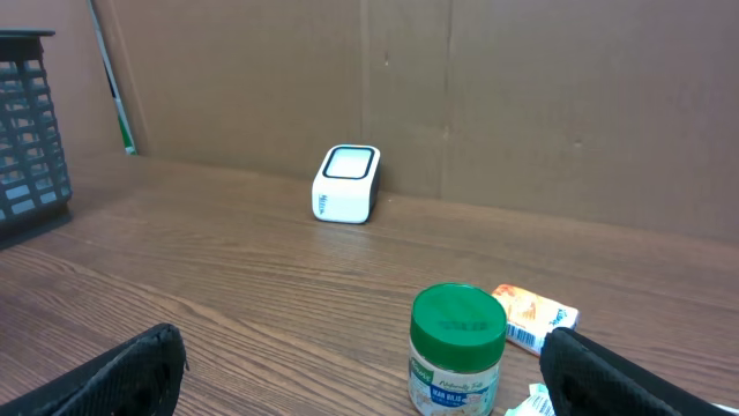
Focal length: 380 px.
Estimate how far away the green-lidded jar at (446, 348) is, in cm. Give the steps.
Physical size ≈ 6.3 cm
Edge pixels: (408, 348), (502, 350)
Apparent size = sqrt((502 - 408)^2 + (350 - 348)^2) = 94 px
Distance = focal length * physical size / apparent size = 380 * 6.3 / 94 = 25.5 cm
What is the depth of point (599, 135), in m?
0.508
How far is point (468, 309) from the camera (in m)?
0.263
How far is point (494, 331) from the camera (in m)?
0.244
